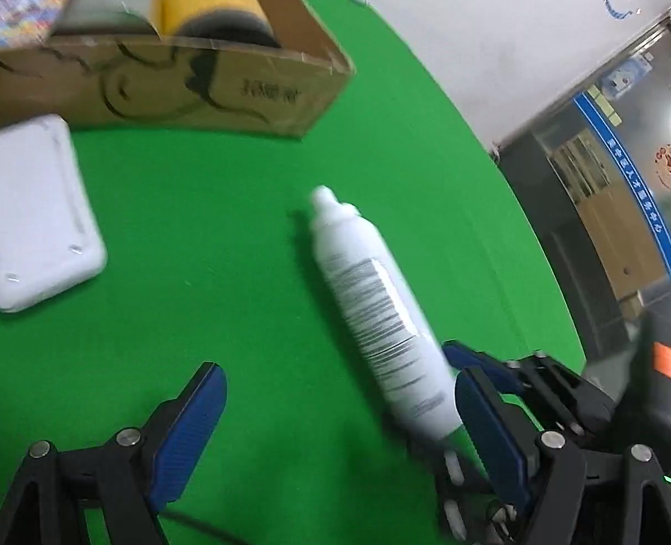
lens-to-point x=432, y=104 distance: 58.7 centimetres
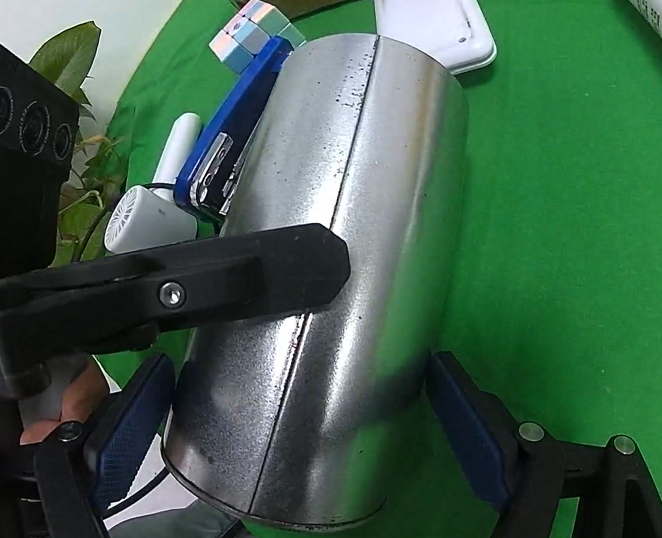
lens-to-point x=521, y=356 distance: 13.7 centimetres
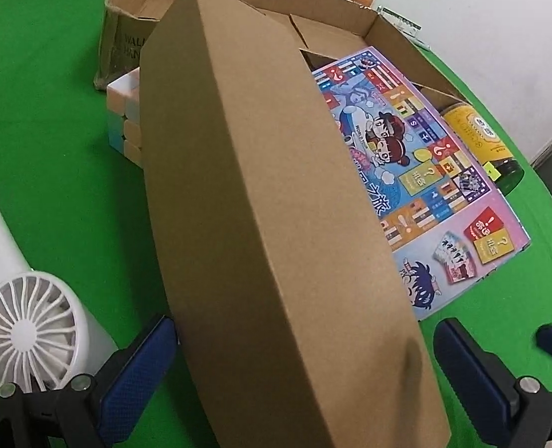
lens-to-point x=525, y=152 distance: 173.1 centimetres
